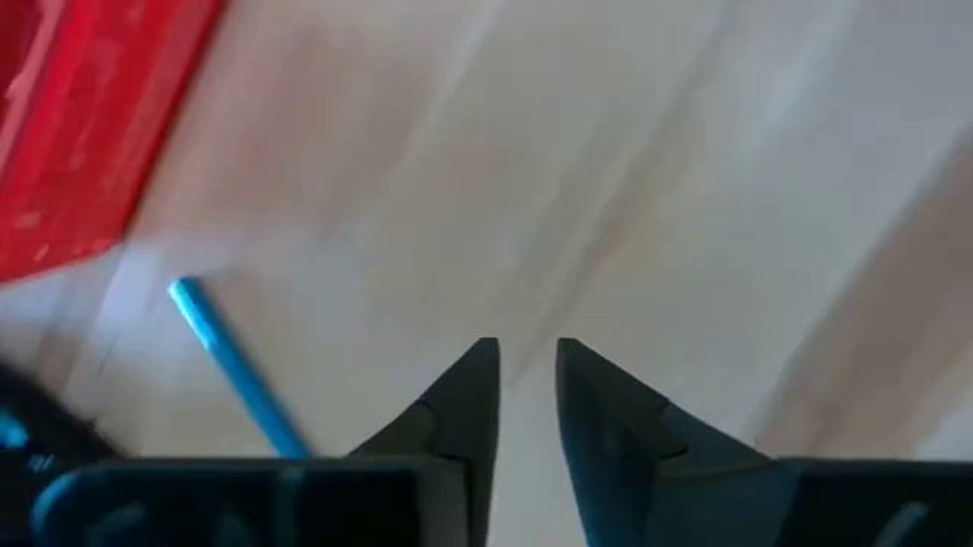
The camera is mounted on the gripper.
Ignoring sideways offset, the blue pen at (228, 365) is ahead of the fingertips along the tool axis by 6.8cm.
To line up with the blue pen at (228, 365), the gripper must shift left.
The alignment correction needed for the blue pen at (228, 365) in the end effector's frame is 11.0cm left and 4.0cm down.
